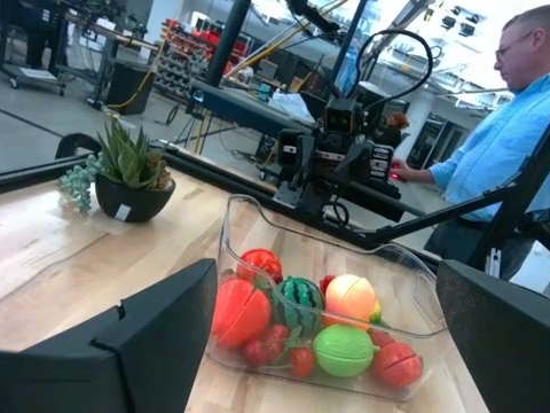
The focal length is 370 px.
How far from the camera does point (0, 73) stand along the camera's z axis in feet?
10.214

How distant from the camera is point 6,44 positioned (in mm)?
3286

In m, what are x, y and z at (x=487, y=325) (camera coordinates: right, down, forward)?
(0.048, 0.027, 0.080)

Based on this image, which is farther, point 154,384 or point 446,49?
point 446,49

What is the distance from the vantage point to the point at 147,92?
10.982 ft

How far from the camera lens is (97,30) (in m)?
3.299

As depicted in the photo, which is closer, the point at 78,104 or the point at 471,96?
the point at 78,104

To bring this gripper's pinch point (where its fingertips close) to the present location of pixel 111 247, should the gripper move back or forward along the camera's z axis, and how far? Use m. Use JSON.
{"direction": "forward", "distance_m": 0.251}

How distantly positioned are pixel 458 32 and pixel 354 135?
12.150 feet

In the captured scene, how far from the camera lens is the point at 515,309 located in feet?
0.234

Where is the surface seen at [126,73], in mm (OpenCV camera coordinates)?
(-1254, -1121, 3213)

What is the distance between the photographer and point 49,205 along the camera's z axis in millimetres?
383

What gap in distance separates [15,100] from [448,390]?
3.267 m

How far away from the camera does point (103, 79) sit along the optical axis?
3.376 metres

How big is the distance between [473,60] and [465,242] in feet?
11.479

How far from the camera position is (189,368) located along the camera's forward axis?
87 millimetres

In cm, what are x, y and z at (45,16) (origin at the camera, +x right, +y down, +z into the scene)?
(-196.8, -162.7, 328.2)

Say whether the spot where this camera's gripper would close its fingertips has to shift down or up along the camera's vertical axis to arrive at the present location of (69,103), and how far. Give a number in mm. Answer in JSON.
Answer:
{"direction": "up", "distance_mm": 843}

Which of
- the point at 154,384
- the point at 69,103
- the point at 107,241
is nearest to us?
the point at 154,384

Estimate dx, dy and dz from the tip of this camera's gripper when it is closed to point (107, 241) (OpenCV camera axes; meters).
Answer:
(-0.177, 0.014, 0.256)

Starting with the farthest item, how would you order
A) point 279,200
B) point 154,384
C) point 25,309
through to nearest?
point 279,200 → point 25,309 → point 154,384

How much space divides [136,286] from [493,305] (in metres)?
0.302

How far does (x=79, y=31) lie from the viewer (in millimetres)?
3431

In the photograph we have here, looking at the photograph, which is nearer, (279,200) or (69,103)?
(279,200)

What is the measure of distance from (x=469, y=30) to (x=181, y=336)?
4.227m

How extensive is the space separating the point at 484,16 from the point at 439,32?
0.407 metres

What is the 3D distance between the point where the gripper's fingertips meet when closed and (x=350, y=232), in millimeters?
508
